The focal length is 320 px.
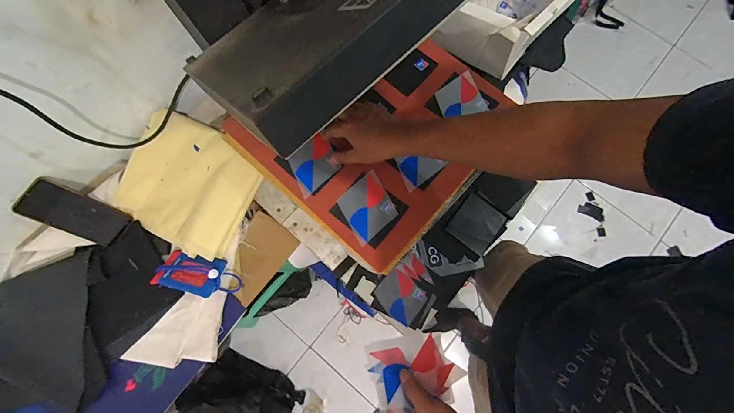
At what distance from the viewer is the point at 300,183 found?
1.761 feet

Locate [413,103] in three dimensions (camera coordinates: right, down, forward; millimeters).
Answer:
(83, -186, 566)

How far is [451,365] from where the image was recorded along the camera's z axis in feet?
1.478

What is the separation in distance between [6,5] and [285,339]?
3.583 feet

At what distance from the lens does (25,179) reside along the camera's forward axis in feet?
1.846

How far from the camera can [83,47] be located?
1.651 ft

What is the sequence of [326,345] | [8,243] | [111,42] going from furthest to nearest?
1. [326,345]
2. [8,243]
3. [111,42]

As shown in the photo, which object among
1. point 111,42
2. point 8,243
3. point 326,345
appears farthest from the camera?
point 326,345

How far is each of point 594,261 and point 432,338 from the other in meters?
1.091

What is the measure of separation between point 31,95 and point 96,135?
12.6cm

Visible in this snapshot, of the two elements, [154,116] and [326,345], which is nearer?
[154,116]

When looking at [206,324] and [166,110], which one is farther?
[166,110]

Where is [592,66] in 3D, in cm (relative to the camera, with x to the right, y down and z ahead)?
(101.3, -63.0, 141.7)

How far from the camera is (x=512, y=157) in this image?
0.367 metres

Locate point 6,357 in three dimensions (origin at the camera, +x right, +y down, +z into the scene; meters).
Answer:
(-0.718, 0.300, 0.629)

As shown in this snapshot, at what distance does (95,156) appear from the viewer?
633mm

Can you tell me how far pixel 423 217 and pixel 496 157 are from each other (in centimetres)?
17.9

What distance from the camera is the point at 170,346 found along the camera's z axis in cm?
59.5

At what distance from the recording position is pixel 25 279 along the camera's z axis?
64.8cm

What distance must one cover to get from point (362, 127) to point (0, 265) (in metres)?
0.758

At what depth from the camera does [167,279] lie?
1.932 feet

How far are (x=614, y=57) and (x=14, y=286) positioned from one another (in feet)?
7.134

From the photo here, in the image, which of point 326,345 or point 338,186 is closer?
point 338,186
